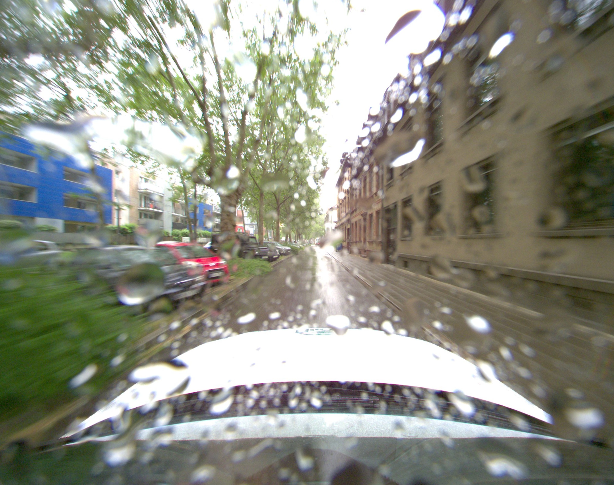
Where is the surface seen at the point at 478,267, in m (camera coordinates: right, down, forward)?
(4.41, 0.69, 6.07)

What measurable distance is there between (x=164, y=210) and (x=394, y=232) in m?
40.2

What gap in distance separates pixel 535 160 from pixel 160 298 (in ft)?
26.4

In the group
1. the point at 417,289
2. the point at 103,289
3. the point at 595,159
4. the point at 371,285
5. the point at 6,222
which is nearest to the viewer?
the point at 103,289

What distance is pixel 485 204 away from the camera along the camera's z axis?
641 cm

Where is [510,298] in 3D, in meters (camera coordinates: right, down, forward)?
(4.44, 1.26, 5.13)

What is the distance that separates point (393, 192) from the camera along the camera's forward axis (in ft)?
42.0

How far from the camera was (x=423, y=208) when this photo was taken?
9341 millimetres

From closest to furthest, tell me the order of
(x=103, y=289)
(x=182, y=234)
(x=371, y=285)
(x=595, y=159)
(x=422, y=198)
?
(x=103, y=289) → (x=595, y=159) → (x=371, y=285) → (x=422, y=198) → (x=182, y=234)

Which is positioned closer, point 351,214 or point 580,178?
point 580,178

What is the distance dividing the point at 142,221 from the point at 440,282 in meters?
41.4

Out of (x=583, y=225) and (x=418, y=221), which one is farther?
(x=418, y=221)

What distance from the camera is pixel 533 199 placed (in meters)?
4.61

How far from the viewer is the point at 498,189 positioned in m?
5.47

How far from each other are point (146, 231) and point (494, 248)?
38.0m

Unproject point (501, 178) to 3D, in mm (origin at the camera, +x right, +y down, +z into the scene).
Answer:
(4475, -1446, 5397)

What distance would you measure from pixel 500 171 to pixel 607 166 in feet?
6.02

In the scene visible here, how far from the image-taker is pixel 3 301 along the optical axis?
268 centimetres

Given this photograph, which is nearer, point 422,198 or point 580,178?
point 580,178

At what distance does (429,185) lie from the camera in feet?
29.0

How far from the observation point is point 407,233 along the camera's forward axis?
37.6 feet

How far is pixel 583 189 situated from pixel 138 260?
32.3ft

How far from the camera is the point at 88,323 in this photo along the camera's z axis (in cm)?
261
